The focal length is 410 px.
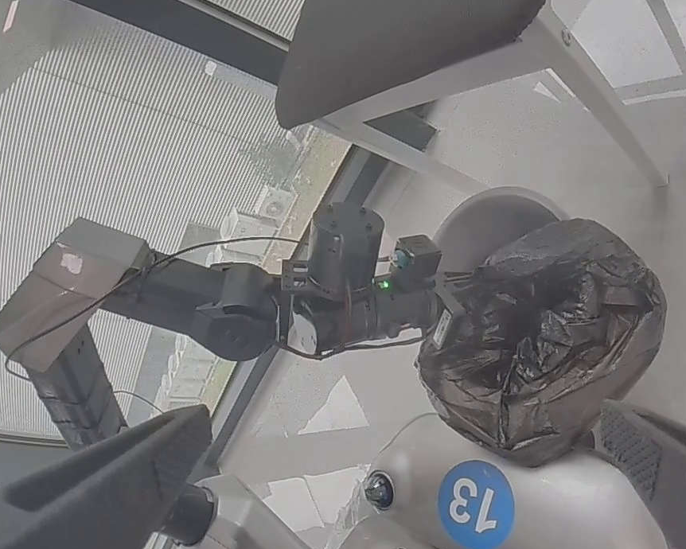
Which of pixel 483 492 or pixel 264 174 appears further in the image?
pixel 264 174

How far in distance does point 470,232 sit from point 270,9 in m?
0.62

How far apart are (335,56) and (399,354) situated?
0.65 m

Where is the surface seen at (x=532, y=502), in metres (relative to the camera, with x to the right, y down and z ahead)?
(0.179, 0.232, 0.362)

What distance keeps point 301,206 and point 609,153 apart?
0.77 metres

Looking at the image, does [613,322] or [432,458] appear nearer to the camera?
[613,322]

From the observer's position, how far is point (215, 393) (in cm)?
144.3

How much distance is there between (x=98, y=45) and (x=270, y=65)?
357 millimetres

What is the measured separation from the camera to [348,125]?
522 millimetres

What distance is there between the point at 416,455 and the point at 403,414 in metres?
0.37

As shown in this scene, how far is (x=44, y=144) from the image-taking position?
0.76 meters

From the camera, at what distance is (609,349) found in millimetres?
342

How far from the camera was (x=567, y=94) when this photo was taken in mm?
608

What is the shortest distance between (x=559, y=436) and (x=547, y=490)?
57mm

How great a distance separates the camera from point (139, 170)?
34.71 inches

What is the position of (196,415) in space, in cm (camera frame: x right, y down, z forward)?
(-3.6, 3.5, 9.9)

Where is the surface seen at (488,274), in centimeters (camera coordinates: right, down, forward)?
(15.3, 0.2, 42.1)

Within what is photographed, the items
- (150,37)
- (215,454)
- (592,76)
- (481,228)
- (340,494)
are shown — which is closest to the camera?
(592,76)

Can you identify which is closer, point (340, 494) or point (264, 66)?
point (264, 66)

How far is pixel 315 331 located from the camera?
324mm

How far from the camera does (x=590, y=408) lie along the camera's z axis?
13.79 inches

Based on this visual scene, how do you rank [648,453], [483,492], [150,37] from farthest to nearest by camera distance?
[150,37]
[483,492]
[648,453]

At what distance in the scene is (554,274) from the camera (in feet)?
1.24
